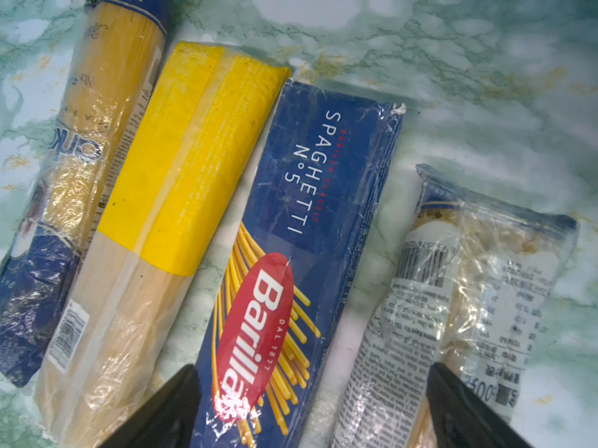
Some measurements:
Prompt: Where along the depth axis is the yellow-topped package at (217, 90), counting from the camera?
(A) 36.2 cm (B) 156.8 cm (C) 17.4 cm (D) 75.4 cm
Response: (C) 17.4 cm

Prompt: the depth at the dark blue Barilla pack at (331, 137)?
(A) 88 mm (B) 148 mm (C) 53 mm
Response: (B) 148 mm

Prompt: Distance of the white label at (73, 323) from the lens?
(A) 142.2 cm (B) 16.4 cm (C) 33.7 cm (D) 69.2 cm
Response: (B) 16.4 cm

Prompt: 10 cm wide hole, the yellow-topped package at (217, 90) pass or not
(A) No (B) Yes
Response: (B) Yes

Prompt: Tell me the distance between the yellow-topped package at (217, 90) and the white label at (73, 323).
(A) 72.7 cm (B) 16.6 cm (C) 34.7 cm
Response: (B) 16.6 cm

